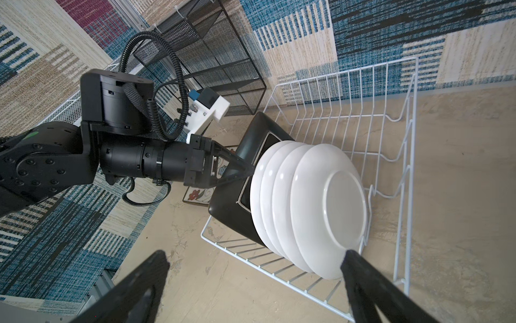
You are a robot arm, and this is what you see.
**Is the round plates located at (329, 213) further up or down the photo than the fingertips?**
up

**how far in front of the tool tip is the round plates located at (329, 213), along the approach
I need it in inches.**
5.2

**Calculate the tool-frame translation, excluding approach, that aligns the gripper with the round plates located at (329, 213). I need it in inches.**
right by 4.2, down by 3.5

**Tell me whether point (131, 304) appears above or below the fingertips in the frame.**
below

